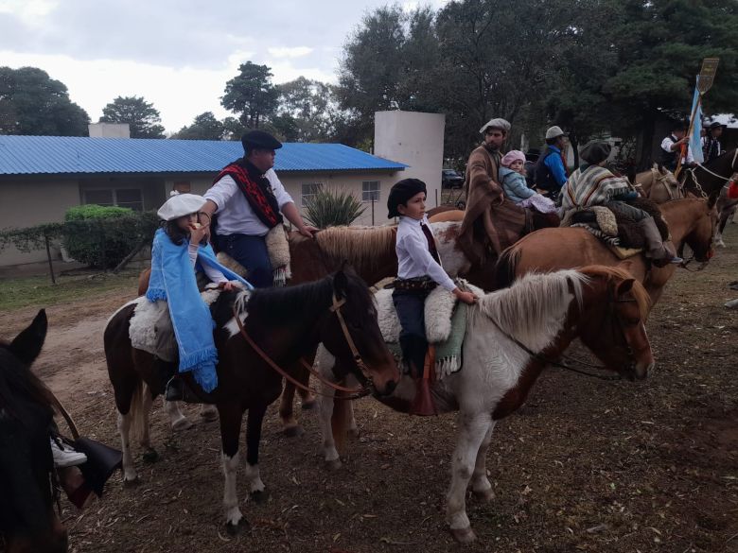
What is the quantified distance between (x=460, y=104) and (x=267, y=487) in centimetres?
2248

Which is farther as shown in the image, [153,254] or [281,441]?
[281,441]

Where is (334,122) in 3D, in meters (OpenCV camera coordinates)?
(-2.49, -11.12, 34.00)

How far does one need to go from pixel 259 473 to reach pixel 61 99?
5591 centimetres

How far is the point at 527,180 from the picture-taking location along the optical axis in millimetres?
9422

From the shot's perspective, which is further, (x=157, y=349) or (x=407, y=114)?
(x=407, y=114)

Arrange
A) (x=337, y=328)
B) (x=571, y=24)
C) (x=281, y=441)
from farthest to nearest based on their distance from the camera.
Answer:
(x=571, y=24), (x=281, y=441), (x=337, y=328)

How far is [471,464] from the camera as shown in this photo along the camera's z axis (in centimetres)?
307

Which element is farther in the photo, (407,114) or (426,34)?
(426,34)

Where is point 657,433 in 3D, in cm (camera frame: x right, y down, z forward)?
(254, 139, 416)

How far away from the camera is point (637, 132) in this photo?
24359 millimetres

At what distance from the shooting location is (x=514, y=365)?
305cm

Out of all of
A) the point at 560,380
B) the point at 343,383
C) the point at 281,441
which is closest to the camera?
the point at 343,383

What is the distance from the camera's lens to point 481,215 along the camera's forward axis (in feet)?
17.7

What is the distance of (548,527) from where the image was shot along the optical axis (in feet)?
10.5

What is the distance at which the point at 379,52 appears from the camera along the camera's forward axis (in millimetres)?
29703

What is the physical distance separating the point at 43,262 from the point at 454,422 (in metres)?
14.9

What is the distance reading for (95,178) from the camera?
52.4 feet

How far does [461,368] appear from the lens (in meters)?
3.11

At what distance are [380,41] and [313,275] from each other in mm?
29212

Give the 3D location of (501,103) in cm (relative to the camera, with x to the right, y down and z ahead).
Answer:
(623, -811, 2209)

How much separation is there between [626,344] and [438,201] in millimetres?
21066

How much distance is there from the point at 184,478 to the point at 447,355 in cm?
245
